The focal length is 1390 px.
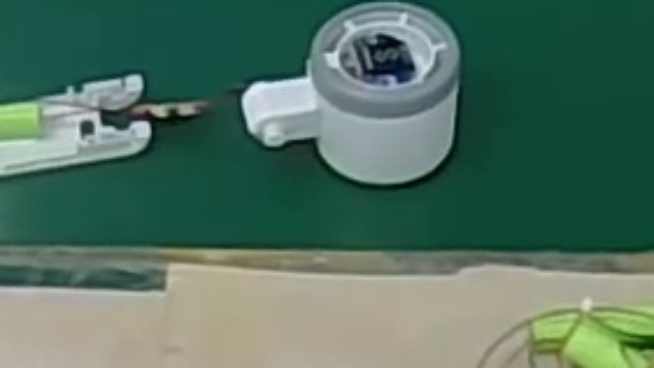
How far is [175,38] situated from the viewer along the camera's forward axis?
1.130 metres

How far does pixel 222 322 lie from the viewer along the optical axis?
1.688 feet

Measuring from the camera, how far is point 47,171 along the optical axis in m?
0.590

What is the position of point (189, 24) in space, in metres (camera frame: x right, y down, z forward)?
(-0.111, -0.129, 1.127)

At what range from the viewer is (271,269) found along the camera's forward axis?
534mm

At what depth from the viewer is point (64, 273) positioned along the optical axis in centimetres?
53.3

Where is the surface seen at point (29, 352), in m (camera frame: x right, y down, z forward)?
(-0.110, 0.062, 0.509)

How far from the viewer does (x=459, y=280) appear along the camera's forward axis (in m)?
0.521

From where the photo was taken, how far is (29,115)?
1.966ft

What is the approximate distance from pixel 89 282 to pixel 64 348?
33mm

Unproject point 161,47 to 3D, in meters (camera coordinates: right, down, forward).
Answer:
(-0.135, -0.111, 1.134)

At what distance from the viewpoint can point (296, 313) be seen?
1.692 ft

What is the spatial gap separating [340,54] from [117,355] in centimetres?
15.2

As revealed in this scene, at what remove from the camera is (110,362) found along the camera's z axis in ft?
1.650
